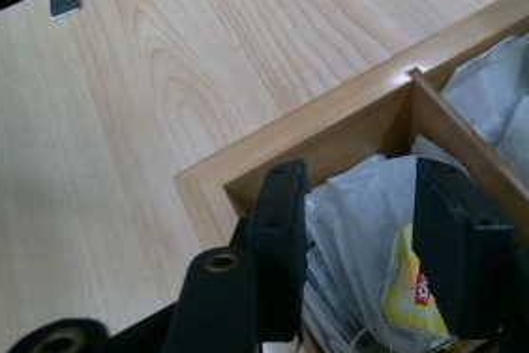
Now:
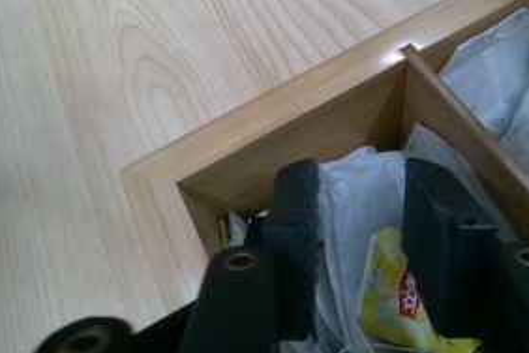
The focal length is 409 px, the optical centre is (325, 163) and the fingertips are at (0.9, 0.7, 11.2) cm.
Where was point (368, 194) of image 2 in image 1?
[381, 195]
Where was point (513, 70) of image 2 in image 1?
[505, 87]
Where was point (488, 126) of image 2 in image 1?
[484, 136]
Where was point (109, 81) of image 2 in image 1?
[142, 101]
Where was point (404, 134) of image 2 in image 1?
[410, 144]
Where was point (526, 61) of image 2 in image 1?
[516, 79]
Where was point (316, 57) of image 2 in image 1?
[329, 76]
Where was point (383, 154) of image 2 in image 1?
[393, 160]
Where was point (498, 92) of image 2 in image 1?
[492, 107]
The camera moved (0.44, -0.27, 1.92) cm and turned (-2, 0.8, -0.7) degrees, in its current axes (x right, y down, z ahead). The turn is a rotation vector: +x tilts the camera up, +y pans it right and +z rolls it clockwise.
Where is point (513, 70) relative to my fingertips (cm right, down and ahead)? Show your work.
Match in image 1: (505, 87)
Lens distortion: small
Without the rotation = (505, 87) rotated by (2, -0.8, 0.7) degrees = (500, 75)
Parallax in x = 500 − 513 = -13 px
Pixels from centre = 500 − 325 = 175 px
Depth = (focal length × move right − pixels from centre × move ahead) ÷ parallax = (409 × 0.44 − 175 × 1.92) ÷ (-13) = (179.96 − 336) ÷ (-13) = -156.04 ÷ (-13) = 12.0 cm
Right of the camera = (x − centre x) × depth ÷ focal length = (513 − 325) × 12.0 ÷ 409 = 5.5 cm
Down from the camera = (y − centre y) × depth ÷ focal length = (70 − 163) × 12.0 ÷ 409 = -2.7 cm
Offset = (right, down, depth) − fingertips = (5.5, -2.7, 12.0) − (0.9, 0.7, 11.2) = (4.6, -3.4, 0.8) cm
Would the fingertips close on that exact spot? no
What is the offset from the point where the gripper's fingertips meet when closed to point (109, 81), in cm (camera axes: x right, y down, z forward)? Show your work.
Match in image 1: (142, 101)
Lens distortion: small
Without the rotation = (142, 101) rotated by (2, -0.8, 0.7) degrees = (135, 84)
Parallax in x = 135 − 109 = 26 px
Pixels from centre = 135 − 325 = -190 px
Depth = (focal length × move right − pixels from centre × move ahead) ÷ parallax = (409 × 0.44 − (-190) × 1.92) ÷ 26 = (179.96 − (-364.8)) ÷ 26 = 544.76 ÷ 26 = 21.0 cm
Right of the camera = (x − centre x) × depth ÷ focal length = (109 − 325) × 21.0 ÷ 409 = -11.1 cm
Down from the camera = (y − centre y) × depth ÷ focal length = (81 − 163) × 21.0 ÷ 409 = -4.2 cm
Offset = (right, down, depth) − fingertips = (-11.1, -4.2, 21.0) − (0.9, 0.7, 11.2) = (-12.0, -4.9, 9.8) cm
Would the fingertips close on that exact spot? no
